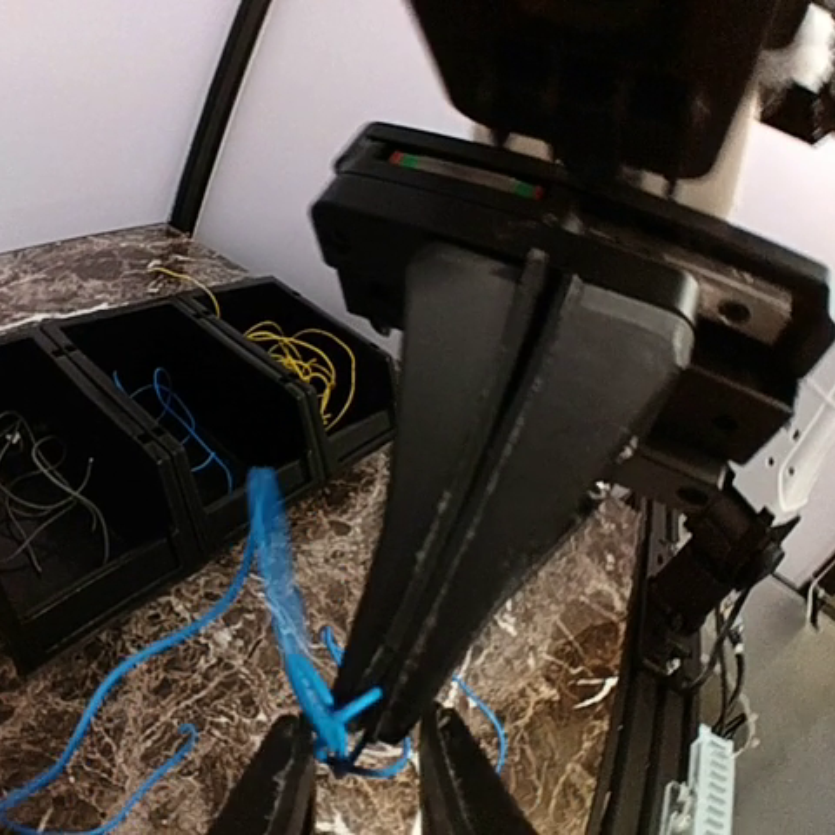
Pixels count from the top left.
Prompt: Panning which way, right or left, would carry the black tray at (251, 416) out of view before it ever reaches the centre?
Response: Right

Prompt: A vertical line starts at the photo's centre and slides sideways. To reach a side edge without ever crossing the three-compartment black bin at (73, 555), which way should it slide, right or left?
Response: Right

Prompt: Suppose I mirror this picture across its horizontal axis. Would the black tray at (251, 416) then appear on the right or left?
Response: Left

